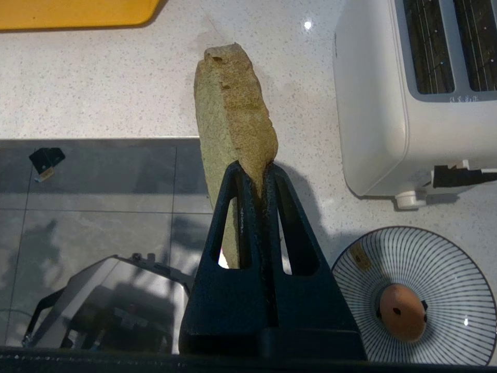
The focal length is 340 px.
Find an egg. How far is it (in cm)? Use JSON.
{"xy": [400, 306], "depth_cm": 34.6}
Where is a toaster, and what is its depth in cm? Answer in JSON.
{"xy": [442, 113], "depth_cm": 26.6}
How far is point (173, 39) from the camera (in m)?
0.483
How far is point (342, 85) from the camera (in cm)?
39.0
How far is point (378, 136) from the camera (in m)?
0.295
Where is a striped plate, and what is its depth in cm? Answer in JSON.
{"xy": [405, 255], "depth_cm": 39.0}
